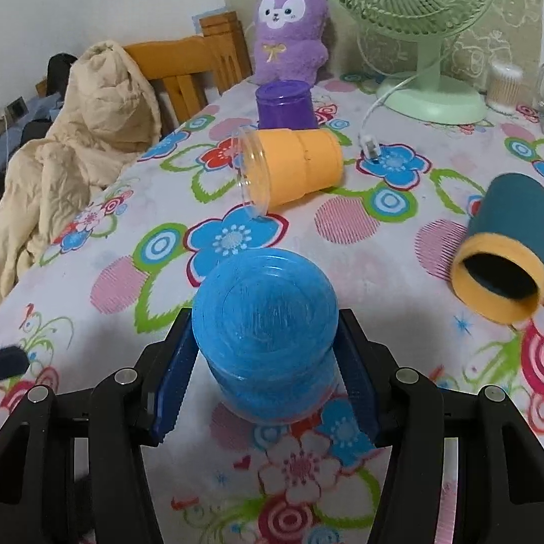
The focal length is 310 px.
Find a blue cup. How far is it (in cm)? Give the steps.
Location: (265, 335)
Opposite edges: (194, 336), (335, 336)
Apparent size = 335 - 194 = 141 px
Actual size ≈ 4.8 cm
Distance from the camera = focal length * actual size / apparent size = 310 * 4.8 / 141 = 10.6 cm
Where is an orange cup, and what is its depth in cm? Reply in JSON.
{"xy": [294, 171], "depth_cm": 23.1}
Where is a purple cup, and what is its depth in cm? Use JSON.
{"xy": [284, 104], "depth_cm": 25.9}
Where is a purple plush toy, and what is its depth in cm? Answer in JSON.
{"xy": [294, 31], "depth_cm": 40.9}
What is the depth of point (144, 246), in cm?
26.9
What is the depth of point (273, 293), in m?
0.11
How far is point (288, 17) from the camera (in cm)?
40.0
